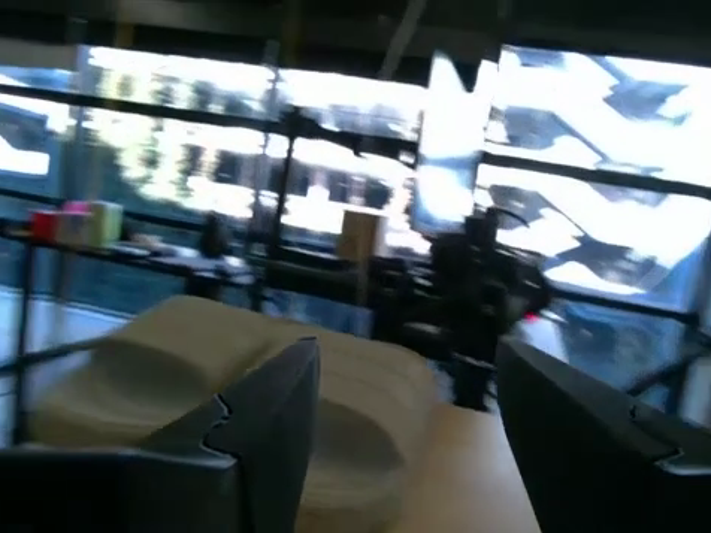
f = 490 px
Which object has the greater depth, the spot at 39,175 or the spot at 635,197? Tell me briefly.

The spot at 39,175, I'd say.

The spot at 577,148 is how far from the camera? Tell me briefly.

I'd say 8.6 ft.

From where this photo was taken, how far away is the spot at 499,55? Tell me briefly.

I'd estimate 8.9 ft.

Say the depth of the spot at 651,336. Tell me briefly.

The camera is 8.5 ft from the spot at 651,336.

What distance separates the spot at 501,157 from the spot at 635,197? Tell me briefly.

Around 2.4 ft.

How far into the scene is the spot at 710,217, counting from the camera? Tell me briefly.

Maybe 8.2 ft.

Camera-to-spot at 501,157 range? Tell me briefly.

The spot at 501,157 sits about 8.9 ft away.

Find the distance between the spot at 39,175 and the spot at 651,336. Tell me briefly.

~13.9 ft

